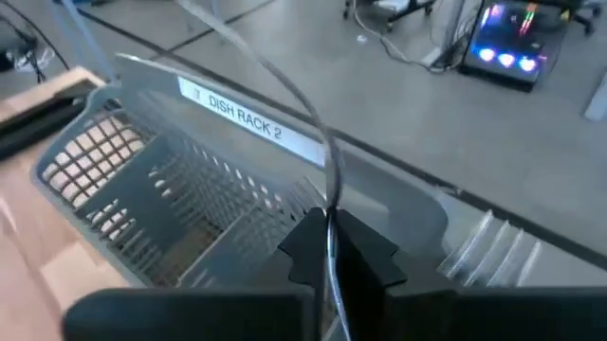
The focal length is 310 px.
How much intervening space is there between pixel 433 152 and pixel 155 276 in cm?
168.0

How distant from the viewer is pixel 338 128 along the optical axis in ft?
6.22

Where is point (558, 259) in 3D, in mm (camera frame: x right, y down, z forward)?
(1070, 364, 1281)

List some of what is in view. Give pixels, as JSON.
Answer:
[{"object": "thin utensil", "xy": [331, 189]}]

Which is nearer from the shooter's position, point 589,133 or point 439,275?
point 439,275

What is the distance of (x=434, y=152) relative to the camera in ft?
5.66

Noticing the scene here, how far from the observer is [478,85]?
6.978 feet

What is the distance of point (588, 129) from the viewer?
179.0cm

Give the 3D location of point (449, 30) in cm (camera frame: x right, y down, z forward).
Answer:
(112.9, -109.8, 237.2)

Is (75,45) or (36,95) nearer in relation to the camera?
(36,95)

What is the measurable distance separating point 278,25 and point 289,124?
2.98m

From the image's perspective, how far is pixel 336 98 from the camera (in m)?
2.08

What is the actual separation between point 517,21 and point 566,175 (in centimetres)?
99.6

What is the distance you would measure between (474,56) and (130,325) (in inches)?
100.51

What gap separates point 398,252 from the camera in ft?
0.24

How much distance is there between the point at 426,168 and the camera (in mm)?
1653

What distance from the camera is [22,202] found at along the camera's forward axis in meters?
0.39

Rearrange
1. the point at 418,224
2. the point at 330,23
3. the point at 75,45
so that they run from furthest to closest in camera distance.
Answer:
the point at 330,23, the point at 75,45, the point at 418,224
